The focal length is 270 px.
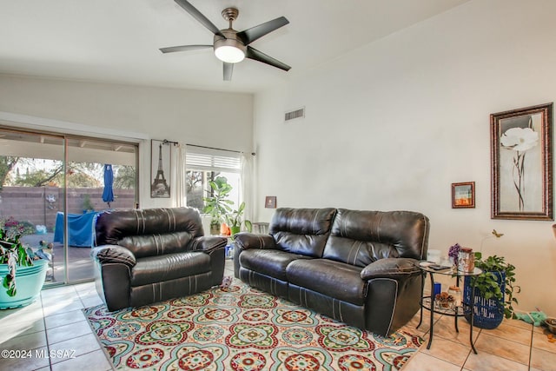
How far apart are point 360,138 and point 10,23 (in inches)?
154

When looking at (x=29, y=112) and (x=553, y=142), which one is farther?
(x=29, y=112)

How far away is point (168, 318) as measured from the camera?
8.56 ft

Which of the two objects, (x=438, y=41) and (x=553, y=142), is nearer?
(x=553, y=142)

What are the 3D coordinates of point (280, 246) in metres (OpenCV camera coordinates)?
(0.03, 0.83, 3.75)

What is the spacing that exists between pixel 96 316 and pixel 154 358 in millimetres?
1118

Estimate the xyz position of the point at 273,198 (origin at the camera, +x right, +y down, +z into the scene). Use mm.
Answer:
(-91, 249, 5238)

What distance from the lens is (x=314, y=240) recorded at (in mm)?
3416

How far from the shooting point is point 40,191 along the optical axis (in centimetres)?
358

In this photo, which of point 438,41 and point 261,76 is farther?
point 261,76

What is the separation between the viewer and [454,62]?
3.07 meters

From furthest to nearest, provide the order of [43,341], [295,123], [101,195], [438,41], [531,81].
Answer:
[295,123] → [101,195] → [438,41] → [531,81] → [43,341]

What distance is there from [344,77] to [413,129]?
4.56 ft

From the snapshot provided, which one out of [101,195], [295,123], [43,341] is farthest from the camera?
[295,123]

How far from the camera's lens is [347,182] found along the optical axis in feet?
13.4

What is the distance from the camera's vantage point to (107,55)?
3.15m

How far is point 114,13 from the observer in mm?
2486

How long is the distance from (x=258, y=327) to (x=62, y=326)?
5.88 ft

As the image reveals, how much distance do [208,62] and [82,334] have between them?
3.36m

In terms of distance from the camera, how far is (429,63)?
3277 millimetres

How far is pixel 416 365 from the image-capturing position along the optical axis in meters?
1.91

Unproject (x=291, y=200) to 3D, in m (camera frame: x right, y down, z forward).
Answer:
(0.24, 0.26, 4.90)

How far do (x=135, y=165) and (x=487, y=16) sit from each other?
4950 millimetres
